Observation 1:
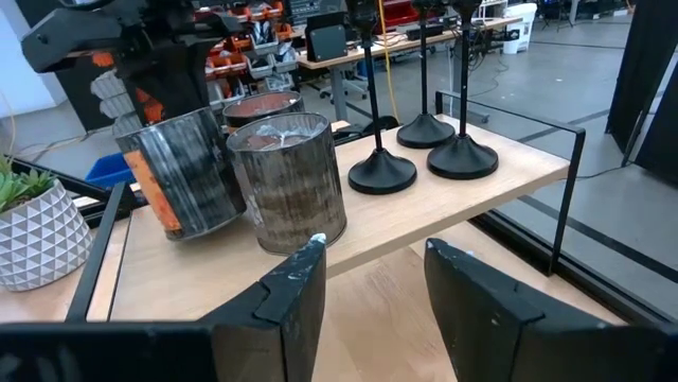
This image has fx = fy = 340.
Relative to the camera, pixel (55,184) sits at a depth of 51.6 centimetres.
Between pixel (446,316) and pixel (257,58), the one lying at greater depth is pixel (257,58).
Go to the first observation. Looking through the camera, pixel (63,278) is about 52.1 centimetres away.
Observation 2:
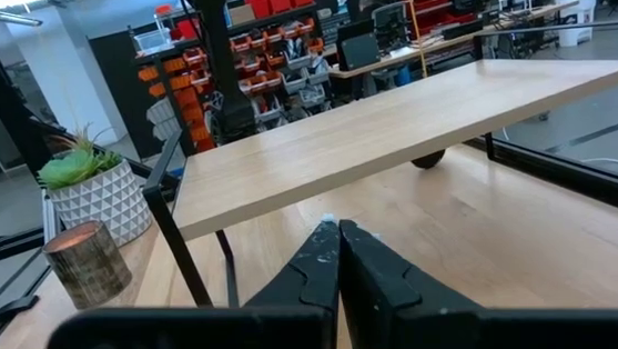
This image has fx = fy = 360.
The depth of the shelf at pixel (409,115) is 34.0 centimetres.
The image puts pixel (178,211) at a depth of 27.1 centimetres.
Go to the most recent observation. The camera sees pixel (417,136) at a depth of 28.3 centimetres.
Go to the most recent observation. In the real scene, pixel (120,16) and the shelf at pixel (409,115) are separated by 409.7 centimetres, point to point.
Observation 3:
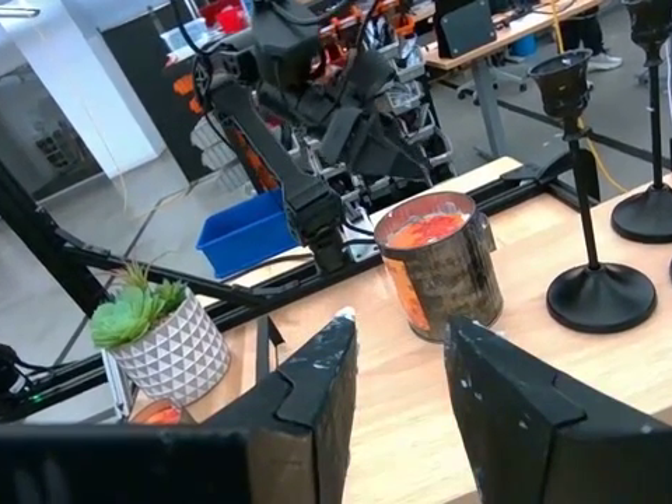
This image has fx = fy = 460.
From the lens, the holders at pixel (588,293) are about 29.5 centimetres away.
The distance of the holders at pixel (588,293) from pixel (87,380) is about 78.8 centimetres.
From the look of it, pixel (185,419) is 49.6 centimetres from the camera.
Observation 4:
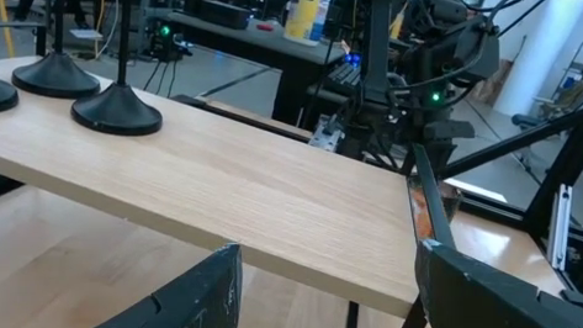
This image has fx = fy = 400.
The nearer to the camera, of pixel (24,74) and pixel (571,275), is pixel (24,74).
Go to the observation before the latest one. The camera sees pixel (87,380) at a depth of 77.8 centimetres.
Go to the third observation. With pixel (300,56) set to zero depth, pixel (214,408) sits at 16.6 centimetres.
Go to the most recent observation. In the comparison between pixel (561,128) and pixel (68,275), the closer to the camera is pixel (68,275).
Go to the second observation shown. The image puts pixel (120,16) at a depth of 355.4 centimetres.
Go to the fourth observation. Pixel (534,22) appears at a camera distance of 379.5 centimetres.
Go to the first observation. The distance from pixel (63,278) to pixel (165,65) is 45.5 centimetres.
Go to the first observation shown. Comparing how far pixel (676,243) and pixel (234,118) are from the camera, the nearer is pixel (234,118).
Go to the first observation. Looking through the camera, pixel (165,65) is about 26.0 centimetres away.
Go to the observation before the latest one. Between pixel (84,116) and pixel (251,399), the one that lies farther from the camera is pixel (84,116).
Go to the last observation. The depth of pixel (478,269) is 8.4 centimetres.
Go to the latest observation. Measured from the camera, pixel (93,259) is 37.7 centimetres away.
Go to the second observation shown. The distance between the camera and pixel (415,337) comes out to 5.0 centimetres.
